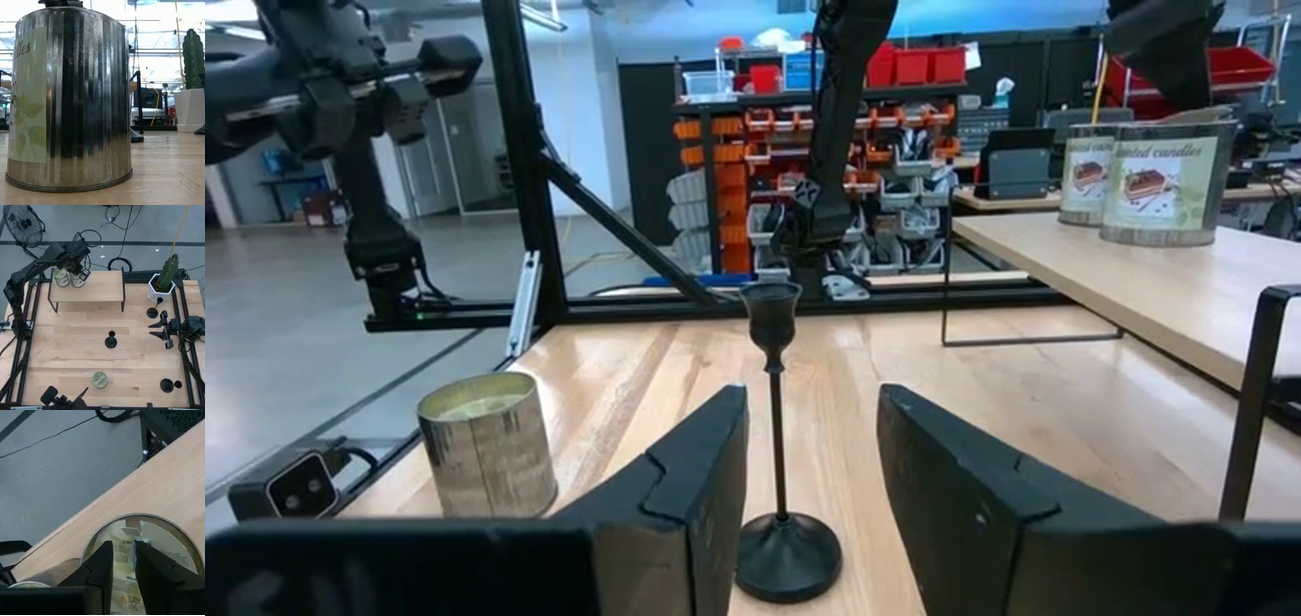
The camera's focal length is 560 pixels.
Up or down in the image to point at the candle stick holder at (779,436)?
down

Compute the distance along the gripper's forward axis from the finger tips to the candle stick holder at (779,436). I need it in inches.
6.3 inches

